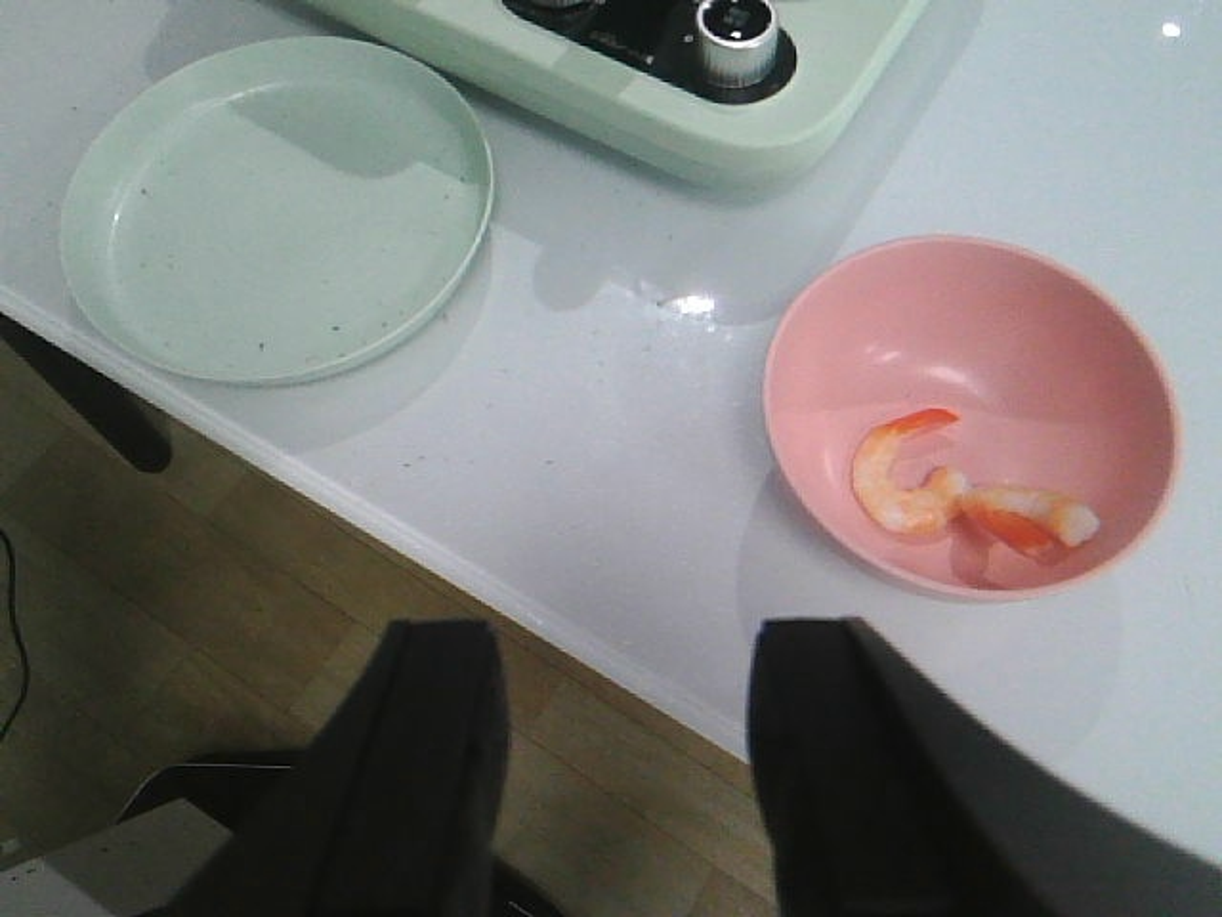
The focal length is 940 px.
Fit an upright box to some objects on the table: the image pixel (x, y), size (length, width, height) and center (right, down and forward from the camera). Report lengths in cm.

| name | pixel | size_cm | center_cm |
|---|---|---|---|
| pink bowl | [1049, 384] | [13.2, 11.3, 5.6] | [12.5, -1.5, 34.8] |
| light green plate | [291, 209] | [17.5, 17.3, 1.9] | [-14.5, -11.3, 41.8] |

